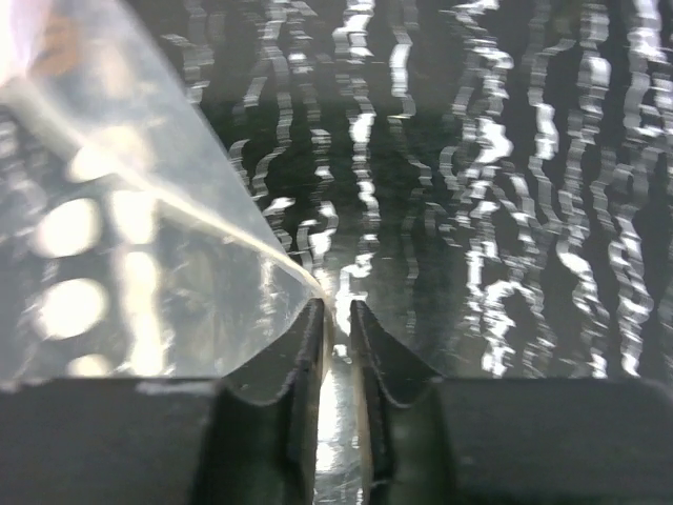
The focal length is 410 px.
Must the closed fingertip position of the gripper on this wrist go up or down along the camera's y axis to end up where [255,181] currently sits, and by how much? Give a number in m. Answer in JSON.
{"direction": "up", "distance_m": 0.086}

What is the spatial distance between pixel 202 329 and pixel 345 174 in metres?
0.186

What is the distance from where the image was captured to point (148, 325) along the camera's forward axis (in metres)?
0.354

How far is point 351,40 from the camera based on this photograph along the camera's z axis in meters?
0.370

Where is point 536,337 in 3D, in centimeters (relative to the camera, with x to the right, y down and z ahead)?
(18.6, 7.6, 38.9)

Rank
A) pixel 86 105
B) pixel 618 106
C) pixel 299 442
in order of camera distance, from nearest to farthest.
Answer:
pixel 299 442 < pixel 86 105 < pixel 618 106

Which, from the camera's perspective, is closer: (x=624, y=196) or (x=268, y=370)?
(x=268, y=370)

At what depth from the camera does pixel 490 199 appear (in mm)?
384

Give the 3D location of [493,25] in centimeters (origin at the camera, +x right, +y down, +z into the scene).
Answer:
(14.4, -21.8, 38.4)

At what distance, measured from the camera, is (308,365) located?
0.299 ft

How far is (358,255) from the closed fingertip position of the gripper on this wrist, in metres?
0.224

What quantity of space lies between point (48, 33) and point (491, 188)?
1.339 feet

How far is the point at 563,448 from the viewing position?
0.030 m

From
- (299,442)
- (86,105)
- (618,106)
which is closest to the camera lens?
(299,442)

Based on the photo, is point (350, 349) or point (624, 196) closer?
point (350, 349)

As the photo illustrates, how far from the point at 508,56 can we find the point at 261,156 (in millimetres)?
251

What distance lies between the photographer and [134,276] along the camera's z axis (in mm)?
351

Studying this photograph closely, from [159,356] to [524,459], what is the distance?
1.226ft

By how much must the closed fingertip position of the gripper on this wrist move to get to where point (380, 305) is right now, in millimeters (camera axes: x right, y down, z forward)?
(37, 25, 225)

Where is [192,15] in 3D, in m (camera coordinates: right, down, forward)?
(-0.129, -0.211, 0.356)

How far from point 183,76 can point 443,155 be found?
0.791ft

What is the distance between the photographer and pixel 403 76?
0.375m

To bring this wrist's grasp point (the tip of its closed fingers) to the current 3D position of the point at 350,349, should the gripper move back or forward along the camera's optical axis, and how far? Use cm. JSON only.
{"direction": "forward", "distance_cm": 22.2}

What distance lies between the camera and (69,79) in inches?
13.53

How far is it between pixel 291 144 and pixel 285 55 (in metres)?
0.080

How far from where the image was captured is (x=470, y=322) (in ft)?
1.255

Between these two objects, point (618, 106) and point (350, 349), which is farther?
point (618, 106)
